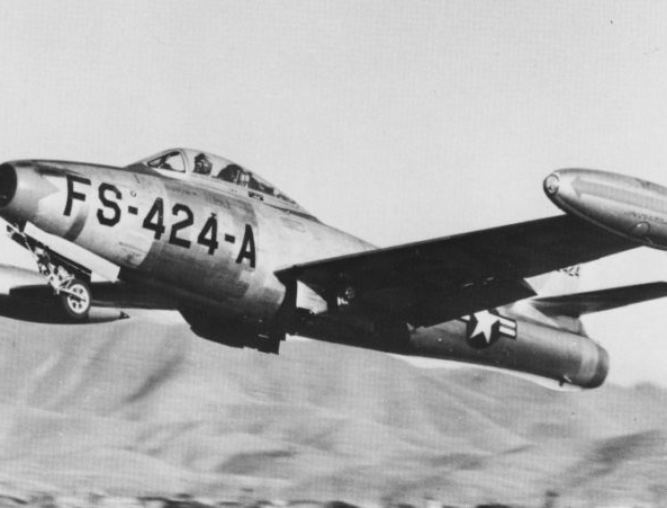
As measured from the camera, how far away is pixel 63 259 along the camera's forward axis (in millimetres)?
13480

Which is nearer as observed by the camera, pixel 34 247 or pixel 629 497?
pixel 34 247

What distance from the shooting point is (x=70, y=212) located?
13123mm

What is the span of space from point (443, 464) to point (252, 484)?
1176cm

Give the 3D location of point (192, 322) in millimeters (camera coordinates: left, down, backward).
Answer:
(2083, 1016, -15973)

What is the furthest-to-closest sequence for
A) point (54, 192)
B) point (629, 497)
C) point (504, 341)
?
point (629, 497), point (504, 341), point (54, 192)

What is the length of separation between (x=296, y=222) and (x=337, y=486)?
4051 centimetres

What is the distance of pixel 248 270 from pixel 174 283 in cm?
102

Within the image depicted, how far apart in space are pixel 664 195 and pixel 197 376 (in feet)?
211

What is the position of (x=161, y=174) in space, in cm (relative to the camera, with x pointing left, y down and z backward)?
(229, -106, -1432)

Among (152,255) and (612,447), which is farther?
(612,447)

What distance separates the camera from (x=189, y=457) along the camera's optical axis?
59.7 metres

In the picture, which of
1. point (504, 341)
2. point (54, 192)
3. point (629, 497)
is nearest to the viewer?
point (54, 192)

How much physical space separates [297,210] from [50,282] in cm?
390

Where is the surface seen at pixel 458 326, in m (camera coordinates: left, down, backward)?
(-1.96, 1.13, -16.89)

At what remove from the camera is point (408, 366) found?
261ft

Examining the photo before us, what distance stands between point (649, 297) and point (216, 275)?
6.81 m

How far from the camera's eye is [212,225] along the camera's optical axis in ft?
46.3

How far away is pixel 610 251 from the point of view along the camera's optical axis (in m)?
14.1

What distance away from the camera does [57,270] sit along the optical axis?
531 inches

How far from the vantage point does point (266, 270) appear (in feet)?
48.3

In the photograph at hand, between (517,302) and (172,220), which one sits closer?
(172,220)

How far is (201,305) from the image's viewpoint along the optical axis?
14.7m
